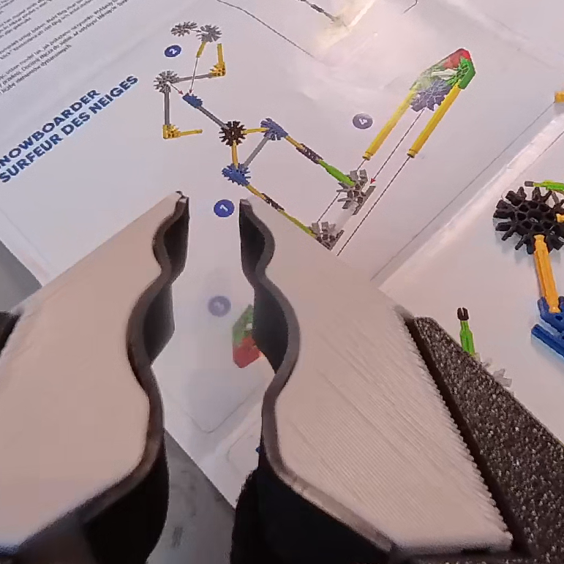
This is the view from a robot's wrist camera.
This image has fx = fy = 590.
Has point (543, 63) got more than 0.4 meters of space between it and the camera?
No
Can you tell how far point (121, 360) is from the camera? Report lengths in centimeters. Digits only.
8.5
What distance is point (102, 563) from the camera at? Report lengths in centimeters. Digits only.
7.0
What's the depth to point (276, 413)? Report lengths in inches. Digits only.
3.2
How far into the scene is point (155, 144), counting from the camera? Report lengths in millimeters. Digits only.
211
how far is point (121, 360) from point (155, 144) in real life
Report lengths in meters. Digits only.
0.142
